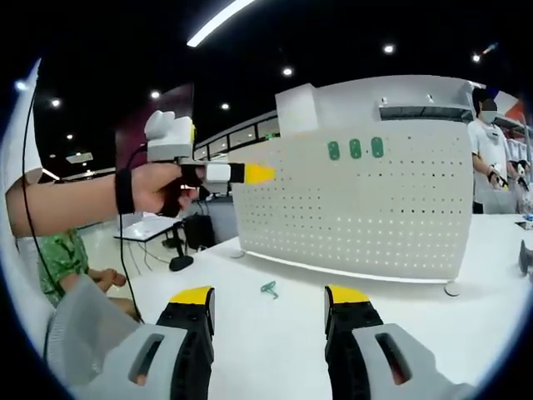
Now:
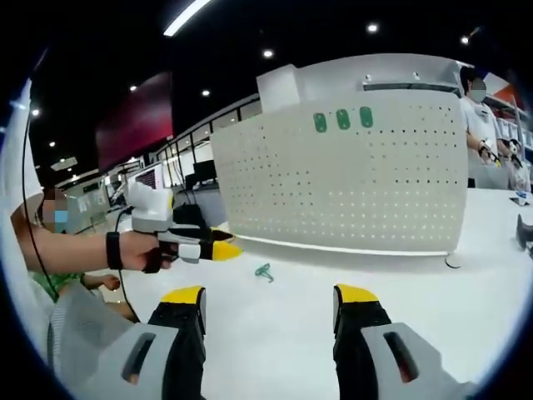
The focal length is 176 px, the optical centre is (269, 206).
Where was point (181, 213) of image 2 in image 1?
[191, 223]
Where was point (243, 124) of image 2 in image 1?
[261, 146]
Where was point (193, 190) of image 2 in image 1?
[206, 201]
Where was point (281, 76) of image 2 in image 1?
[299, 95]
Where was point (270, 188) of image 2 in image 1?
[282, 210]
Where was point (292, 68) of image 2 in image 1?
[311, 88]
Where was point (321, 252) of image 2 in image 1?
[326, 274]
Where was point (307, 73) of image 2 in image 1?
[325, 93]
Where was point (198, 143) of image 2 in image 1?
[214, 155]
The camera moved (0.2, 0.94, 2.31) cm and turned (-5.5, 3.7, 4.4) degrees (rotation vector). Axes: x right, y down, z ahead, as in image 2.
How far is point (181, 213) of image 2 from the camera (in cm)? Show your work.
In image 1: (191, 223)
Lens distortion: too large to triangulate
Depth ≈ 252.5 cm
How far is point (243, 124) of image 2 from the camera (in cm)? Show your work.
In image 1: (261, 146)
Lens distortion: too large to triangulate
Depth ≈ 45.4 cm
